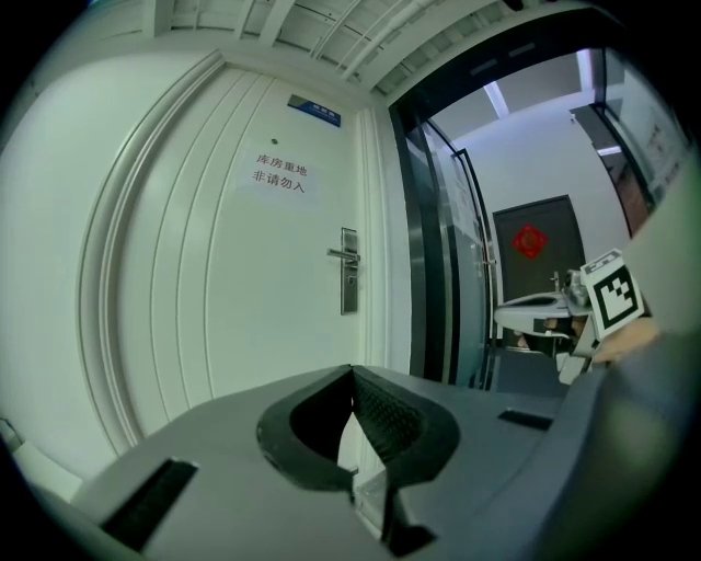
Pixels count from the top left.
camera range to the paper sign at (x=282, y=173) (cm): 51.2
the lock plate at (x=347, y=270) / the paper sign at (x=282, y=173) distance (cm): 43.7
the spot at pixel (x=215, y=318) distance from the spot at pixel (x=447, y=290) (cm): 88.4
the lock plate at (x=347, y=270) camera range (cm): 62.3
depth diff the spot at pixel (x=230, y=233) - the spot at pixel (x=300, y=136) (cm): -15.3
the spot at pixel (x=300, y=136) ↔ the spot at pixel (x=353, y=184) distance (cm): 32.1
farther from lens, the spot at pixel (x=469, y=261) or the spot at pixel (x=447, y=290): spot at pixel (x=469, y=261)
